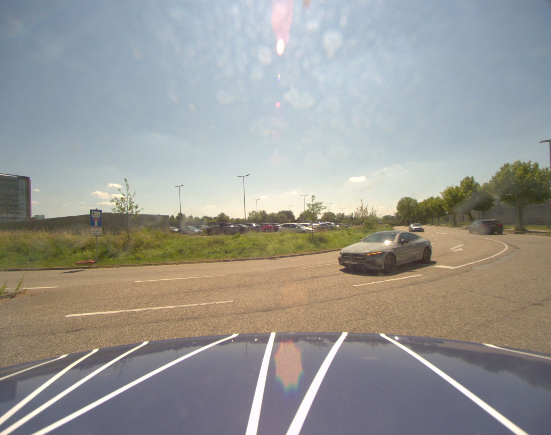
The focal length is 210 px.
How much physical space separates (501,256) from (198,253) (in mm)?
16215

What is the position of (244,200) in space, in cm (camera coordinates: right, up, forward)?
(-549, 293, 3774)

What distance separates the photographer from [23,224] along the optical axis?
24805mm

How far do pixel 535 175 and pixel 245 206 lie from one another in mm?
35402

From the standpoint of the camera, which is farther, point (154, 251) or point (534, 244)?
point (534, 244)

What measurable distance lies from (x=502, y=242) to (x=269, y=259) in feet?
60.8

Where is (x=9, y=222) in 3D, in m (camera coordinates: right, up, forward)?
(-34.93, -0.75, 27.43)

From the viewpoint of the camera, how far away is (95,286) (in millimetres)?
7280

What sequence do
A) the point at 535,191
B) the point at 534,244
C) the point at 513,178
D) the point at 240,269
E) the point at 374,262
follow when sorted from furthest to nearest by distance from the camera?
1. the point at 513,178
2. the point at 535,191
3. the point at 534,244
4. the point at 240,269
5. the point at 374,262

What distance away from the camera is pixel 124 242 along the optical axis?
13.3m

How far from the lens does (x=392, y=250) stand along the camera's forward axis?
762 cm

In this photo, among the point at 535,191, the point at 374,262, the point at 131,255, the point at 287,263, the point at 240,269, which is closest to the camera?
the point at 374,262

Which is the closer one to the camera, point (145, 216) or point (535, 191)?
point (145, 216)

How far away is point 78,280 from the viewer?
27.5 ft

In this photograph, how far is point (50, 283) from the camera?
7933 millimetres

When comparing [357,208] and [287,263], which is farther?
[357,208]

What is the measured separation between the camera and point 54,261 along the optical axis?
11.7 metres

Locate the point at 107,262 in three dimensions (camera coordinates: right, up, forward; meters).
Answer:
(-9.30, -2.51, 11.50)

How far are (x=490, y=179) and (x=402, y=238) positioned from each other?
2612cm

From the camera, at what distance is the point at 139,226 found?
1838 cm

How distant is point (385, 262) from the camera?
282 inches

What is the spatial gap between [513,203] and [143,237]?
1472 inches

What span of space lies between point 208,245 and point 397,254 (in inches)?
432
